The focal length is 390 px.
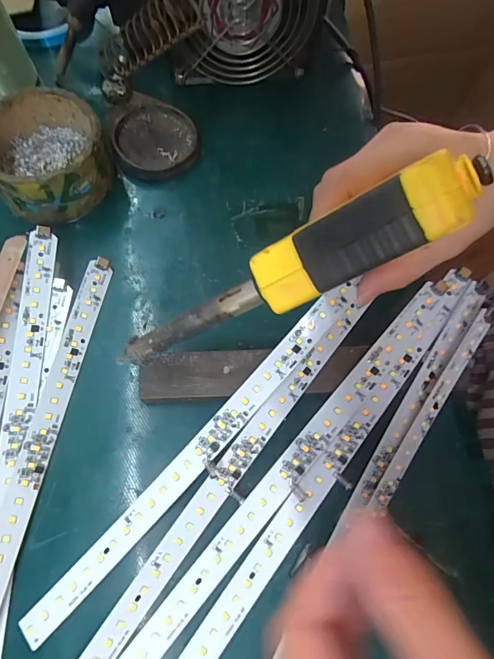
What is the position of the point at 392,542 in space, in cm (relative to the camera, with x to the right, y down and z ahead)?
(4.9, 7.2, 13.0)

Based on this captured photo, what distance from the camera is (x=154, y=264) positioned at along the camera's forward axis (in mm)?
289

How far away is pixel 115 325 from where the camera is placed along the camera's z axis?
270mm

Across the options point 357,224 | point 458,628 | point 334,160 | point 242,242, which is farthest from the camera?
point 334,160

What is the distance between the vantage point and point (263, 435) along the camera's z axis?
23.3 cm

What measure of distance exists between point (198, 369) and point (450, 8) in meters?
0.853

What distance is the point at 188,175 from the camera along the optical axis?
0.308m

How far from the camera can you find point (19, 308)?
0.251 m

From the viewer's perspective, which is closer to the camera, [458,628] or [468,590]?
[458,628]

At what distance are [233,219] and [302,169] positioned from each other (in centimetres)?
7.7

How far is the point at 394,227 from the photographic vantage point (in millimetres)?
143

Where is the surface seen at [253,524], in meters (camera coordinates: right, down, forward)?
(0.004, 0.113, 0.222)

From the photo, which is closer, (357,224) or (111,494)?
(357,224)

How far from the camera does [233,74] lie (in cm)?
33.3

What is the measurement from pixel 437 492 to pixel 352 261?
171 millimetres

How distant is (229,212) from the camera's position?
305mm

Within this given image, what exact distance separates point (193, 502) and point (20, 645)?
0.116m

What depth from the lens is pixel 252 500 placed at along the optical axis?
0.739 ft

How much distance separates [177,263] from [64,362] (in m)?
0.105

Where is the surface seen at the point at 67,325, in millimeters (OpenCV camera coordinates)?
(-121, -3, 258)

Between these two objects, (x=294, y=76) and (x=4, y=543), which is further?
(x=294, y=76)

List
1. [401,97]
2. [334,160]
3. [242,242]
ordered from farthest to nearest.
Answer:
[401,97]
[334,160]
[242,242]

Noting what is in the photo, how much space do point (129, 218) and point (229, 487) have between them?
20.9cm
